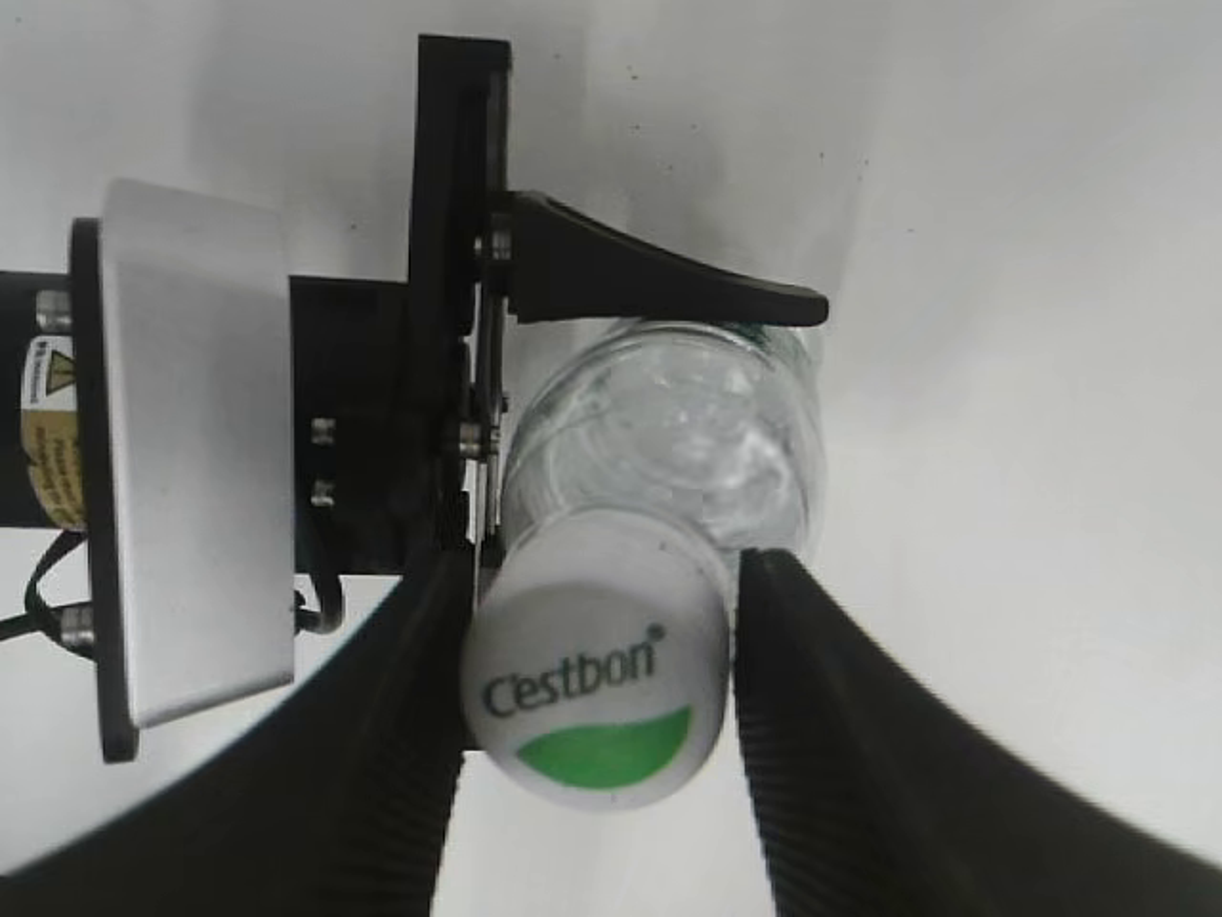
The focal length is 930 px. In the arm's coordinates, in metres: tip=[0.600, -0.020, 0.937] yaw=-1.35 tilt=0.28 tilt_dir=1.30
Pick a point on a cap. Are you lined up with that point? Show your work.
Cap: pixel (602, 650)
Where the gripper would land: (607, 619)
Error right in the image: about 0.005 m
Error up in the image: about 0.007 m (measured in the arm's xy plane; from this camera angle, the point appears below the landing spot)
Image right, in the arm's axes = (cos(yaw), sin(yaw)) = (cos(-1.35), sin(-1.35)) = (0.219, -0.976)
Image up, in the arm's axes = (-sin(yaw), cos(yaw)) = (0.976, 0.219)
Move = error right * image right + error up * image up = 0.005 * (0.219, -0.976) + 0.007 * (0.976, 0.219) = (0.008, -0.003) m
Goal = tip + move = (0.600, -0.020) + (0.008, -0.003) = (0.608, -0.023) m
Distance to move = sqrt(0.008^2 + (-0.003)^2) = 0.009 m
Lined up (within 0.02 m)? 0.009 < 0.02, so yes
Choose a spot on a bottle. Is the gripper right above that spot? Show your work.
Bottle: pixel (669, 430)
Where the gripper would land: (607, 619)
Error right in the image: about 0.002 m
Error up in the image: about 0.015 m
Image right, in the arm's axes = (cos(yaw), sin(yaw)) = (cos(-1.35), sin(-1.35)) = (0.219, -0.976)
Image up, in the arm's axes = (-sin(yaw), cos(yaw)) = (0.976, 0.219)
Move = error right * image right + error up * image up = 0.002 * (0.219, -0.976) + 0.015 * (0.976, 0.219) = (0.015, 0.001) m
Goal = tip + move = (0.600, -0.020) + (0.015, 0.001) = (0.615, -0.019) m
Distance to move = sqrt(0.015^2 + 0.001^2) = 0.015 m
Lined up (within 0.02 m)? 0.015 < 0.02, so yes
